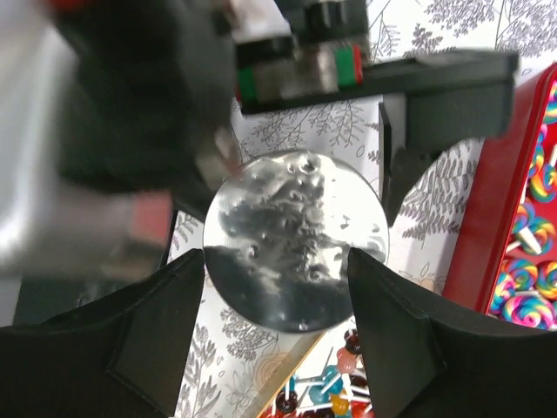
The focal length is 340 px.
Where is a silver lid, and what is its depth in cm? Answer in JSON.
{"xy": [285, 221], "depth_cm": 15.1}
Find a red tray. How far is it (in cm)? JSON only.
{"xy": [496, 193], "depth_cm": 20.5}
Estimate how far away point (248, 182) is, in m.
0.15
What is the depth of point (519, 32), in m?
0.24
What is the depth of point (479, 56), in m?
0.07
